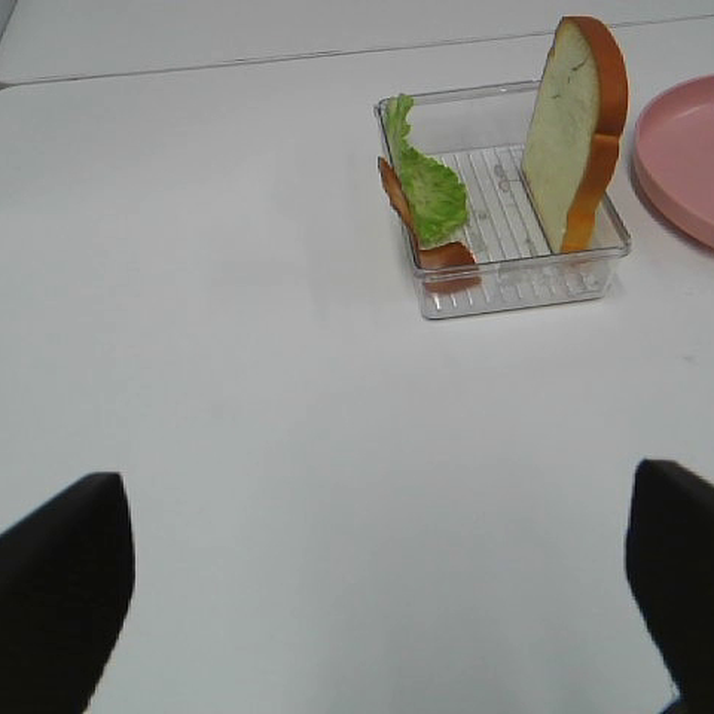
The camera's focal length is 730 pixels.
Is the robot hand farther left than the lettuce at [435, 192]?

yes

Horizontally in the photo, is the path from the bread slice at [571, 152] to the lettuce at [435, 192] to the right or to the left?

left

